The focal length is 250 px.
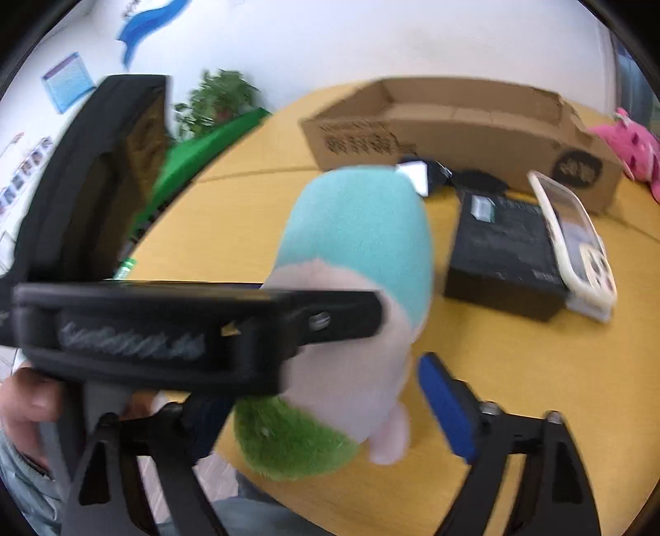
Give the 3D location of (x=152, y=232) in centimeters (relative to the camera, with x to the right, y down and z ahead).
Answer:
(-46.2, -13.7, 53.5)

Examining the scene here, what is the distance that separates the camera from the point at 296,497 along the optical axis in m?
0.14

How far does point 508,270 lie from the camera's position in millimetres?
157

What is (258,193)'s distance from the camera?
0.43 metres

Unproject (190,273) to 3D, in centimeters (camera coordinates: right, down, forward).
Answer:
(-21.6, -1.8, 35.3)

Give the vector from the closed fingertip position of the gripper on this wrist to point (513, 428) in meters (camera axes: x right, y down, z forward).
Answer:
(0.063, 0.014, -0.068)

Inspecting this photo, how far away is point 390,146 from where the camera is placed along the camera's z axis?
30.3 cm

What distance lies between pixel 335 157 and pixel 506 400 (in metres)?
0.39

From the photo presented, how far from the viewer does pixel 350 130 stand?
12.25 inches

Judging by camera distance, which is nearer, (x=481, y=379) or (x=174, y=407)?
(x=174, y=407)

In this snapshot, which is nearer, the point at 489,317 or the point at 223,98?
the point at 489,317

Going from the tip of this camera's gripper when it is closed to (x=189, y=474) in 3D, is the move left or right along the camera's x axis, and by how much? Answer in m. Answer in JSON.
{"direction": "left", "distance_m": 0.038}

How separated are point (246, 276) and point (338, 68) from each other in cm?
113.2

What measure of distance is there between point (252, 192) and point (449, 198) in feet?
1.12

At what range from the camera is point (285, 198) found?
0.39 m

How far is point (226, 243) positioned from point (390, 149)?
277 mm

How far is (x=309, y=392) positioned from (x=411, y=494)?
115 millimetres

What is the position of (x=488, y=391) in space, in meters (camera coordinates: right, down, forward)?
(0.118, 0.079, 0.151)

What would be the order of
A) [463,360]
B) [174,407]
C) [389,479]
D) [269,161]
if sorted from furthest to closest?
1. [269,161]
2. [463,360]
3. [389,479]
4. [174,407]

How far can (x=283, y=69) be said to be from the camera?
0.94m

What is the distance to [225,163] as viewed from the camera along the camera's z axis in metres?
0.63

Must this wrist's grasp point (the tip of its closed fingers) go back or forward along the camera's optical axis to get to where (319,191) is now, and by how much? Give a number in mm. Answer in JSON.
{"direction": "forward", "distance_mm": 39}

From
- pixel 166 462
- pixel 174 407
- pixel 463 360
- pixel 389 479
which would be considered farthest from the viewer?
pixel 463 360

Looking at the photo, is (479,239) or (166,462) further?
(479,239)

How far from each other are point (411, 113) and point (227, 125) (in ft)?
3.60

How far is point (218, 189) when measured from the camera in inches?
20.33

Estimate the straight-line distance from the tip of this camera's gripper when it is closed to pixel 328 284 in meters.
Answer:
0.04
